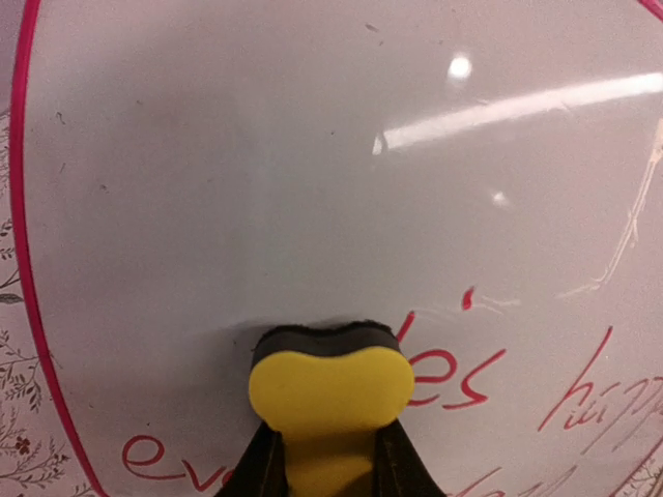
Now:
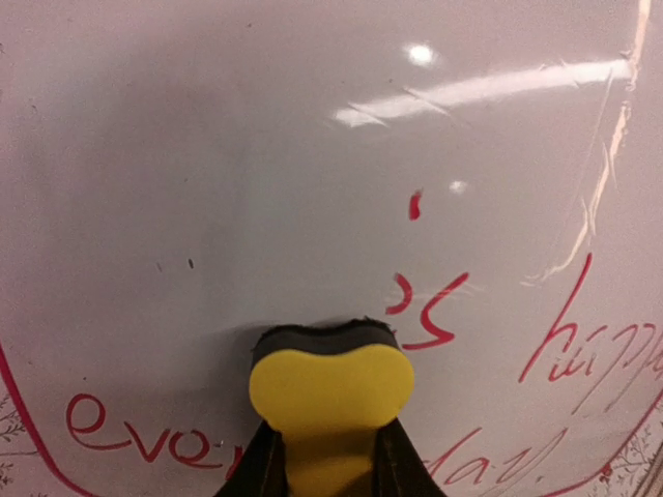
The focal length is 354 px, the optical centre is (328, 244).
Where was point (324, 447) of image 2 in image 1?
moved
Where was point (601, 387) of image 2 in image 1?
[610, 431]
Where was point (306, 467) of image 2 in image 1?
moved
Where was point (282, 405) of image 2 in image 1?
moved
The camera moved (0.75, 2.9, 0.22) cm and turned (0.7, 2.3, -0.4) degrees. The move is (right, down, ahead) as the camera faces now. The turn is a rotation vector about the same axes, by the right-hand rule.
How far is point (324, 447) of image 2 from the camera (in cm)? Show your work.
Same point in image 1: it moved, so can't triangulate
Estimated depth ≈ 7.6 cm
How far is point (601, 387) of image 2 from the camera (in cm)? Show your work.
Same point in image 1: (610, 431)
Lens distortion: too large to triangulate
Estimated depth ≈ 12.3 cm
